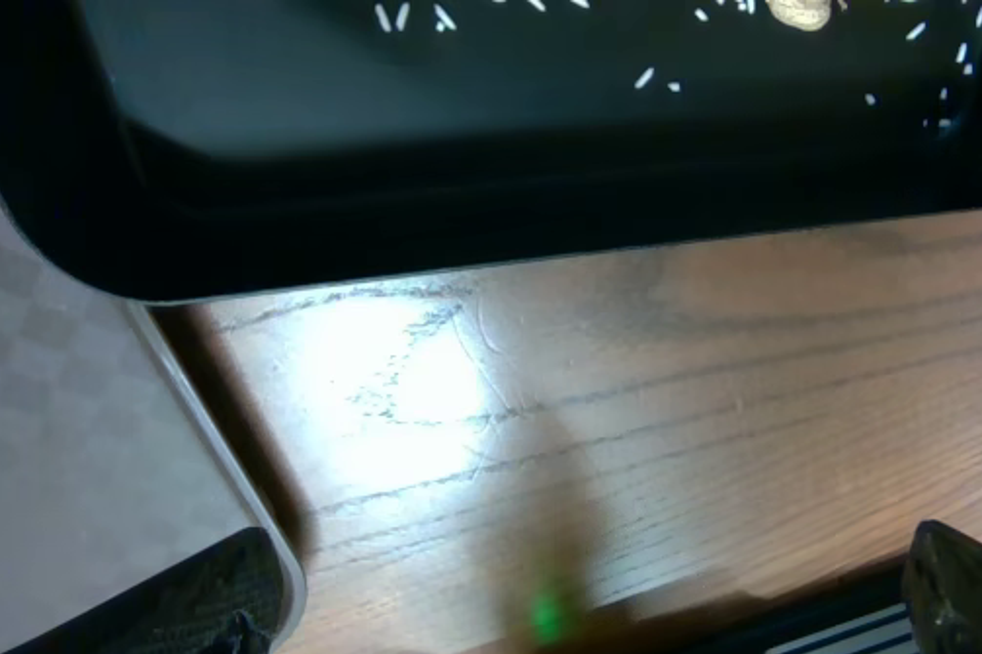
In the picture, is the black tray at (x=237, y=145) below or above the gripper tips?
above
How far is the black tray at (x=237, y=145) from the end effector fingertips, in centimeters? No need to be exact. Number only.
15
